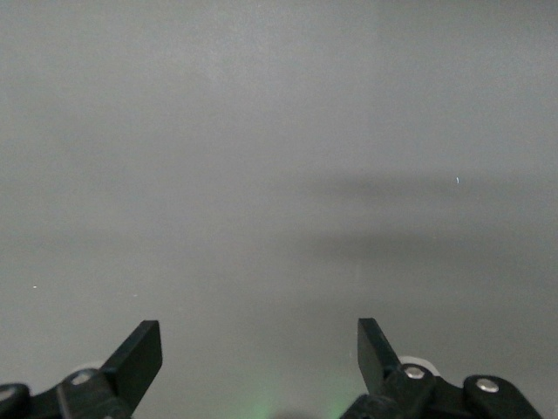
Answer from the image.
<question>Tell me how far into the scene point x=10, y=218 sits, measured from the camera. Tell me briefly.</question>
<answer>Roughly 22.0 inches.</answer>
<question>Is the camera closer to point x=262, y=367 than to point x=526, y=180? Yes or no?</question>
<answer>no</answer>
<question>Tell me: point x=474, y=46 or point x=110, y=305, which is nearer the camera? Tell me briefly.</question>
<answer>point x=474, y=46</answer>
<question>Find the real distance, not the image one, between point x=243, y=72 and point x=10, y=218. Tell me briefly.</question>
<answer>Looks like 18.1 inches.</answer>
<question>Say the depth of point x=380, y=64. Tell me briefly.</question>
<answer>Roughly 17.1 inches.</answer>
<question>Kindly provide the distance between point x=262, y=367 and point x=380, y=64. Tell me briefly.</question>
<answer>It's about 20.8 inches.</answer>
